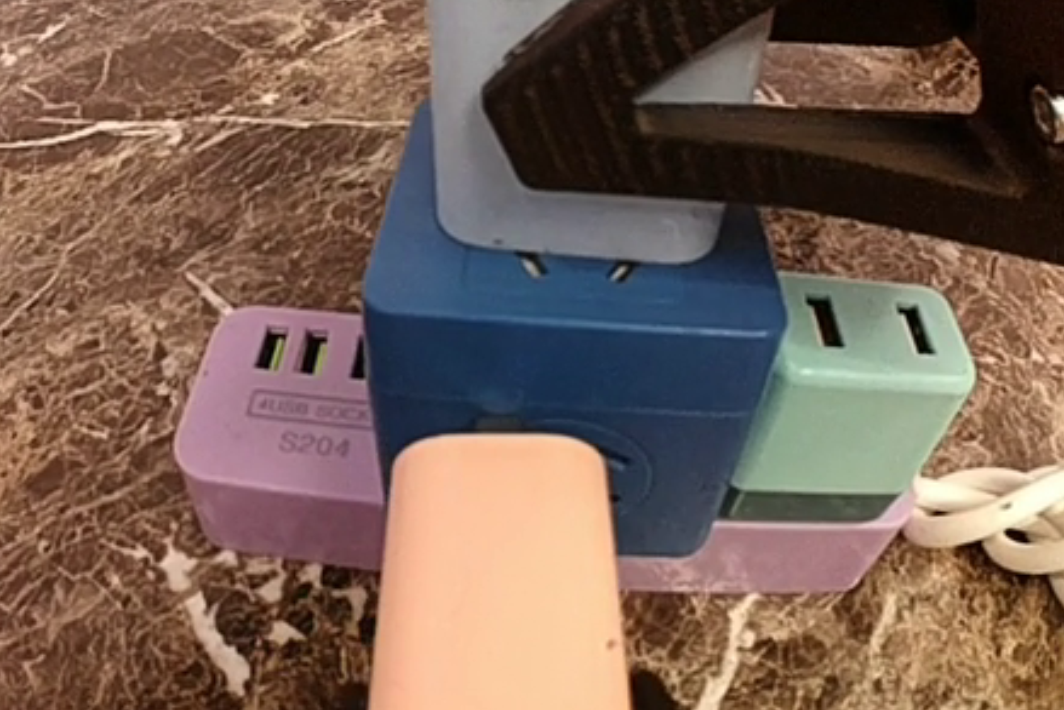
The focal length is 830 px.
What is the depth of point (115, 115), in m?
0.302
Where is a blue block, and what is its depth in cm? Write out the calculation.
Position in the image: (643, 364)
Edge pixels: (365, 283), (756, 404)
Size in the image = sqrt((756 - 365)^2 + (404 - 283)^2) = 409 px
True size ≈ 5.7 cm
Depth = focal length * true size / size in the image = 830 * 5.7 / 409 = 11.6 cm
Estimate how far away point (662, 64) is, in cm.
8.3
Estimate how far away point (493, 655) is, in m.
0.075
